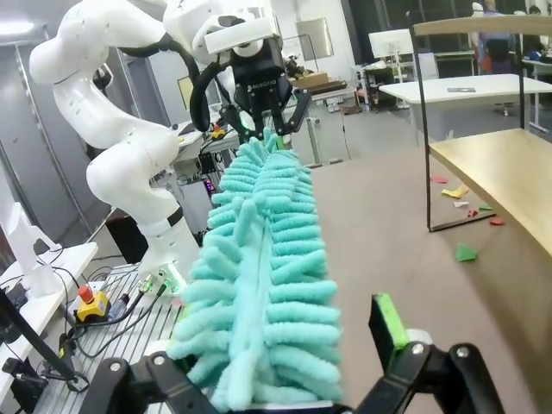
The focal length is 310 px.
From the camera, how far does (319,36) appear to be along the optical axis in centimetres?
522.3

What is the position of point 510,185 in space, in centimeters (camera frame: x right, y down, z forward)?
(26.3, -3.3, 27.8)

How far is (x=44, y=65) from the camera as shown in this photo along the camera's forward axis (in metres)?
0.480

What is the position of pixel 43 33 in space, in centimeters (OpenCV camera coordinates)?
(-262.6, -204.8, 232.7)

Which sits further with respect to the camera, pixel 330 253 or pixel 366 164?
pixel 366 164

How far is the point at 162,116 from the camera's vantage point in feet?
17.726

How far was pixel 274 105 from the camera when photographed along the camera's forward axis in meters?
0.400

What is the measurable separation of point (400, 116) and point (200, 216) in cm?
351.9

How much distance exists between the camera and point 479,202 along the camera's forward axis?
0.532 metres

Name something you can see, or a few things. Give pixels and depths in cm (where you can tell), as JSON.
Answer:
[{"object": "shelf", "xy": [509, 172], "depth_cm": 29.9}, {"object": "duster", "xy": [260, 285]}]

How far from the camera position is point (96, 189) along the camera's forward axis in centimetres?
56.8

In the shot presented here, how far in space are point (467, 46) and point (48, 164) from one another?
860.8 centimetres

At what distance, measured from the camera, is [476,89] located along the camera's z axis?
1.384 m

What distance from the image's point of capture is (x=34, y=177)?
2.496m

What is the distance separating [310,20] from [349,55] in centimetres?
107.5

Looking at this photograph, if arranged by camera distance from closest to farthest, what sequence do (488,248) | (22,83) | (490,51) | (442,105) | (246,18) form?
(246,18), (488,248), (442,105), (22,83), (490,51)

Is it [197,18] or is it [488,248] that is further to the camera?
[488,248]

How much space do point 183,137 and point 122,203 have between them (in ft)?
5.976
